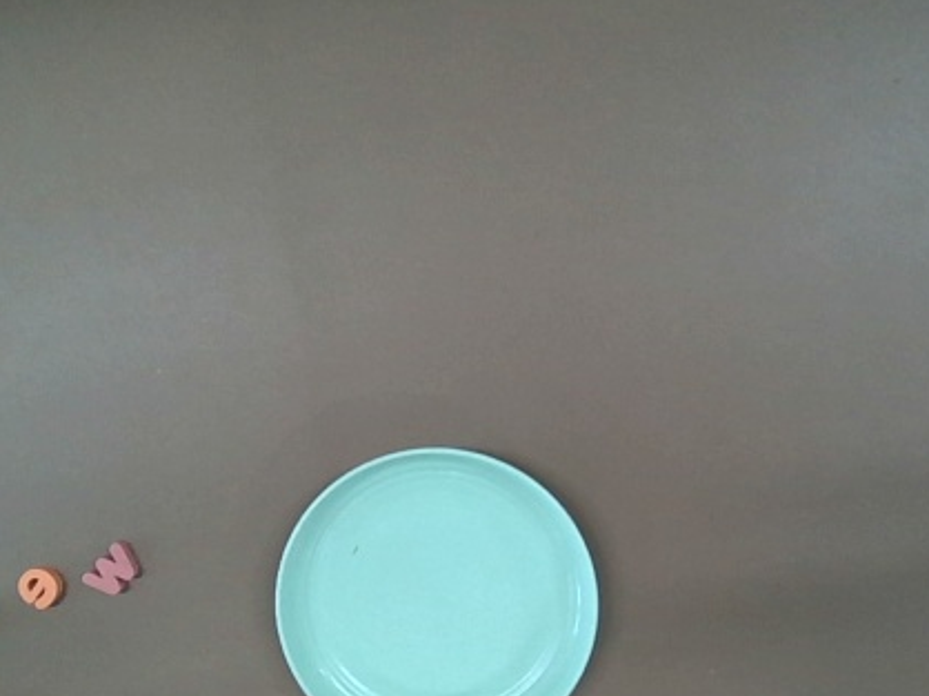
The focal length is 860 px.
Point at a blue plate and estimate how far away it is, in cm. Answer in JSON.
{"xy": [438, 585], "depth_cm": 54.7}
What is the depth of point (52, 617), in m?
0.565
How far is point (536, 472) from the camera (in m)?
0.540
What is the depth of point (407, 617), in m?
0.550
